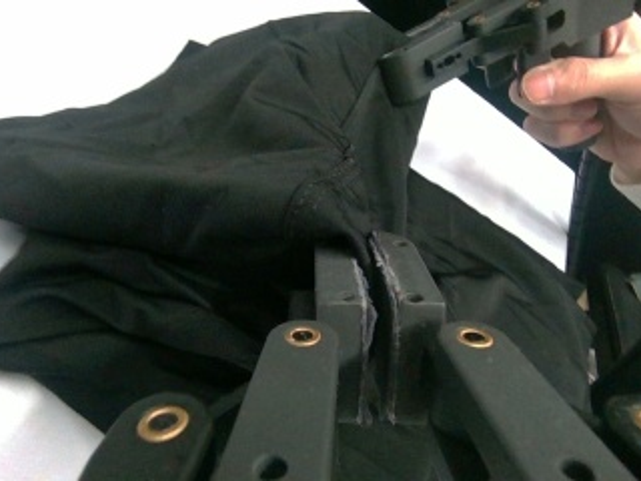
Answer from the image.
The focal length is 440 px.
Please tell me the depth of the spot at pixel (463, 343) as seen from the camera.

2.7 in

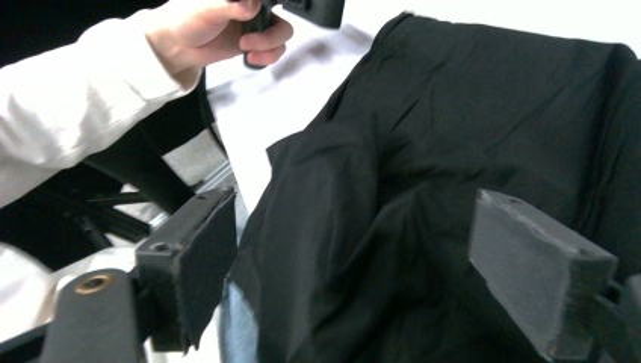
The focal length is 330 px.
Please tell me the depth of the spot at pixel (67, 144) as seen from the camera.

13.8 in

